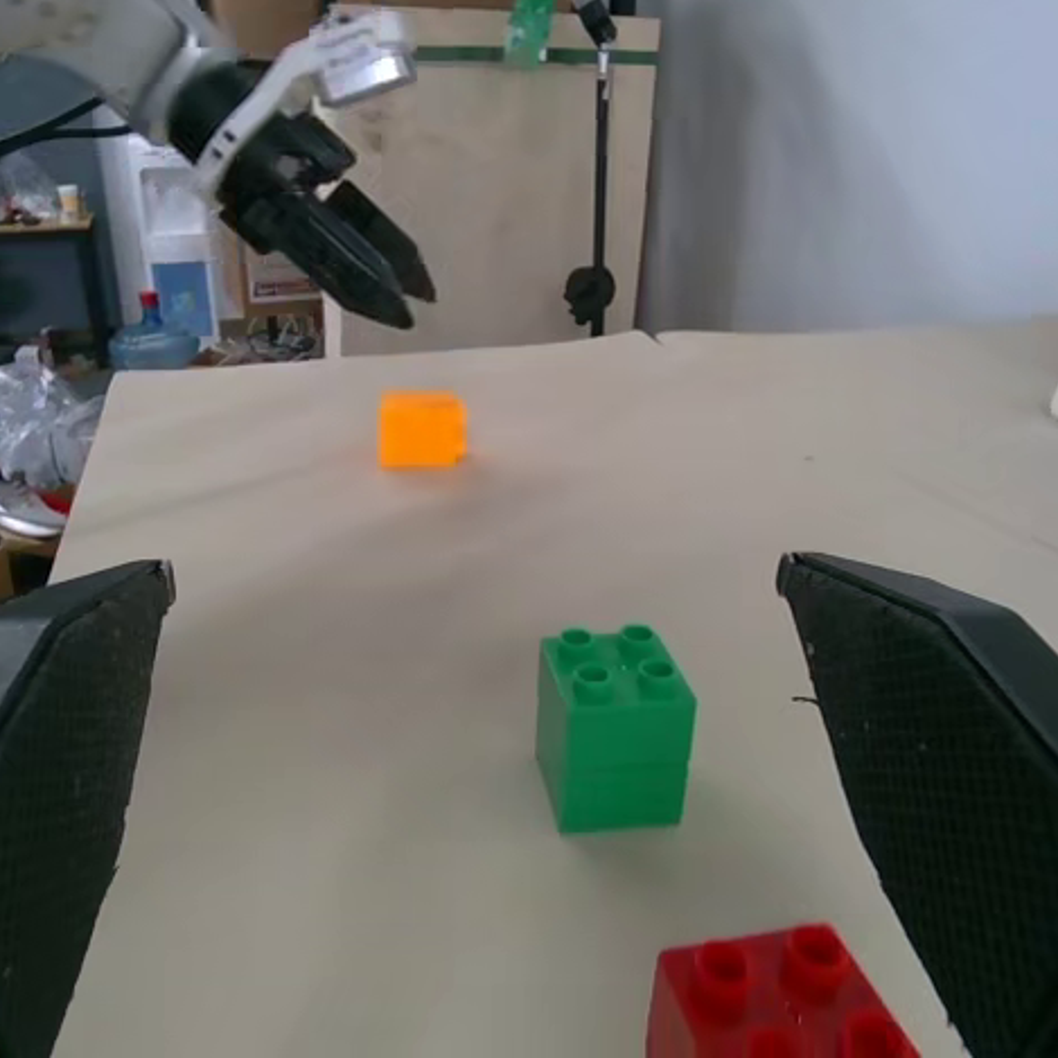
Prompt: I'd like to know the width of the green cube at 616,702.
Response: approx. 41 millimetres

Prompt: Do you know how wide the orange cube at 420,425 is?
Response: approx. 43 millimetres

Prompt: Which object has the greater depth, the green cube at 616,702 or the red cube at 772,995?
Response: the green cube

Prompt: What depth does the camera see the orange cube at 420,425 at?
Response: approx. 440 millimetres

